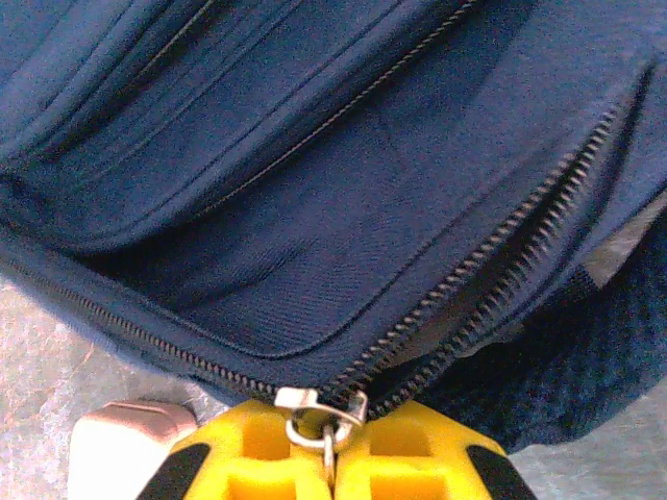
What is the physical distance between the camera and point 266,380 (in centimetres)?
7.3

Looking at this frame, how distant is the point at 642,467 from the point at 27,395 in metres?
0.36

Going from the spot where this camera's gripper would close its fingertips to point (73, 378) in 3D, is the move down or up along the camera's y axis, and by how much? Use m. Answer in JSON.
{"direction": "down", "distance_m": 0.052}

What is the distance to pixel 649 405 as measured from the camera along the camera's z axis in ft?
0.37

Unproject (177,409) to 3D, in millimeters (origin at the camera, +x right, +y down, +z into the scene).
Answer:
(-80, 82, 202)

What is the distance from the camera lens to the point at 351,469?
58 mm

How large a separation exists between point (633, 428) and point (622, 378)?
0.02 metres

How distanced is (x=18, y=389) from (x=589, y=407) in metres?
0.37

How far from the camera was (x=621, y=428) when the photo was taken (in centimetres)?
11.7

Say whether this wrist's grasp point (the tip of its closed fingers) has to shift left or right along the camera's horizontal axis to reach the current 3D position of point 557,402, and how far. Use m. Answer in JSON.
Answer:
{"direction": "right", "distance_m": 0.063}

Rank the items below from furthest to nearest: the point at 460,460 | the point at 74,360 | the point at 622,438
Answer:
the point at 74,360 → the point at 622,438 → the point at 460,460

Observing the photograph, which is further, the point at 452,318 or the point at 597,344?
the point at 597,344

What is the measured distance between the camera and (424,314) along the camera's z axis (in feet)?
0.25

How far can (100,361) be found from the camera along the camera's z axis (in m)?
0.25

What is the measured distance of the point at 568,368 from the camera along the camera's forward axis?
0.12 metres

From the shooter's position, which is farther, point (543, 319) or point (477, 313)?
point (543, 319)

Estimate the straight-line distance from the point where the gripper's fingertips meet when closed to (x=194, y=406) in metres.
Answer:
0.14

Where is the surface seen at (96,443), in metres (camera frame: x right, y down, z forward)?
(-0.119, 0.097, 0.199)

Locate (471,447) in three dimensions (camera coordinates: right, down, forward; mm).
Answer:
(21, 31, 63)

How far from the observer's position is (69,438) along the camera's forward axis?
263mm

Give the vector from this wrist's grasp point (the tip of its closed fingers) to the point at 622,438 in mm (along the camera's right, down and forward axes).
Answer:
(82, 20, 23)

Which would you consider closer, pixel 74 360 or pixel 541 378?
pixel 541 378

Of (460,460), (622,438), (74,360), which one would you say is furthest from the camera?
(74,360)

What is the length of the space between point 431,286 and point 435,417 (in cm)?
2.3

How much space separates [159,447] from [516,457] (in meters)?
0.15

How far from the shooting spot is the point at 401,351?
76 millimetres

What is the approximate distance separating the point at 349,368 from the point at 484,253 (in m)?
0.03
